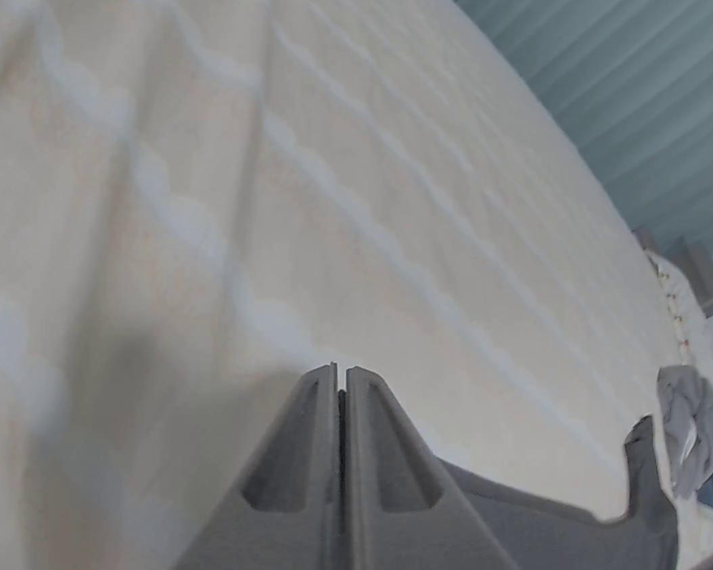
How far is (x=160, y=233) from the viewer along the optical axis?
112 mm

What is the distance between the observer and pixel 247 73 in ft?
0.525

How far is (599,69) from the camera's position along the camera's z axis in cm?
98.9

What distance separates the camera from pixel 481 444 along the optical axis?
0.188 m

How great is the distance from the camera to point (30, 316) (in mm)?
79

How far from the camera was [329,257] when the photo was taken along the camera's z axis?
16.2cm

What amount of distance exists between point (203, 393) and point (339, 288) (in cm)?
7.5

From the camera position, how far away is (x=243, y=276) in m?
0.129

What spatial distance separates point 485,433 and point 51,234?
219 mm

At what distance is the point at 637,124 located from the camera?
1.068 m

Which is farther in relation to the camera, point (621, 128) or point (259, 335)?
point (621, 128)

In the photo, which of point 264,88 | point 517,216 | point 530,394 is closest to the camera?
point 264,88

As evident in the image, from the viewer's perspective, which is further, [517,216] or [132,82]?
[517,216]

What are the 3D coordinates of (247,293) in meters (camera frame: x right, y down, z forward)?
(-0.040, 0.004, 0.129)

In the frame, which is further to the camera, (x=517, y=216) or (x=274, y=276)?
(x=517, y=216)

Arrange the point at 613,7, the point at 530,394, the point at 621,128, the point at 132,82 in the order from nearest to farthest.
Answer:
the point at 132,82 < the point at 530,394 < the point at 613,7 < the point at 621,128

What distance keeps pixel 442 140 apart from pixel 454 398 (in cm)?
21.3

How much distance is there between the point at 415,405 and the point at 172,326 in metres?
0.114

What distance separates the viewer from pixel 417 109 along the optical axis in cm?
28.0

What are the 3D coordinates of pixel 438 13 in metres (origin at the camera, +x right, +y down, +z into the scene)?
(0.174, -0.528, 0.553)

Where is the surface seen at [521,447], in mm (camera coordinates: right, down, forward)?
(103, 107, 210)

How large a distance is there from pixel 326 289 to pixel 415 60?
314 mm

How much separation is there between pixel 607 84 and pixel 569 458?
1.400m
